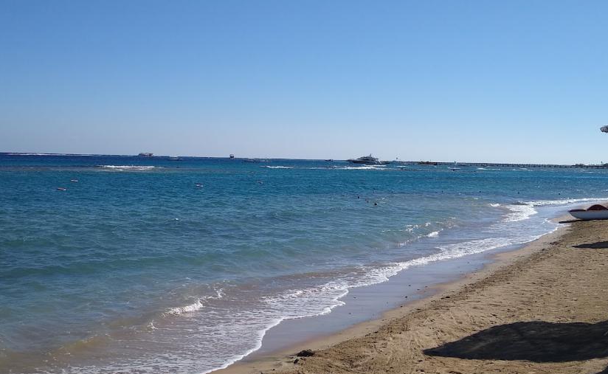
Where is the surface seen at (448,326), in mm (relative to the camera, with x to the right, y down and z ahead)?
(1802, 1744, 7589)

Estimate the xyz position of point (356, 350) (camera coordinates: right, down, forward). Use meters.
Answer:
(0.59, 1.83, 6.75)

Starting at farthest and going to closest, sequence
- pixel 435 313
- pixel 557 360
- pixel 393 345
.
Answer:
pixel 435 313 > pixel 393 345 > pixel 557 360

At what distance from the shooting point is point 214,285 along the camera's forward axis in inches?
430

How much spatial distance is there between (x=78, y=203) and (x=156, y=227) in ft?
32.5

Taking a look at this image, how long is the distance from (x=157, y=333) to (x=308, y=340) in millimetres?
1987

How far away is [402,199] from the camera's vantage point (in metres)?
35.7

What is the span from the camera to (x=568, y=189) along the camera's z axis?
54.8 metres

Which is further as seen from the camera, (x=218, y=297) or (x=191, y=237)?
(x=191, y=237)

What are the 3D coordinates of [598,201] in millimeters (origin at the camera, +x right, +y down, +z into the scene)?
(17348, 902, 36401)

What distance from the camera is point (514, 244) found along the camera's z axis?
17.4 meters

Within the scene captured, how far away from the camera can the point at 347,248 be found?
16.0m

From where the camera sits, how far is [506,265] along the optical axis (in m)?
13.2

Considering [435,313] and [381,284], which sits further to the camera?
[381,284]

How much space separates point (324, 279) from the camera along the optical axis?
11.9 metres

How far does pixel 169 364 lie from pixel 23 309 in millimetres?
3284

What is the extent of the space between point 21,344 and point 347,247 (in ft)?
32.7

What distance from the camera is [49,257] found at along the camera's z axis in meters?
13.0

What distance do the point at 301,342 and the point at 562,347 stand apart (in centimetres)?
302

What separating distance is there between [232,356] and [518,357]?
122 inches

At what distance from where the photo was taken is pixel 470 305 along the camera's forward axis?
28.9 ft

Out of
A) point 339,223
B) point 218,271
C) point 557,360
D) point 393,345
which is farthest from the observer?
point 339,223

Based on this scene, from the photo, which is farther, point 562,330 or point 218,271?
point 218,271
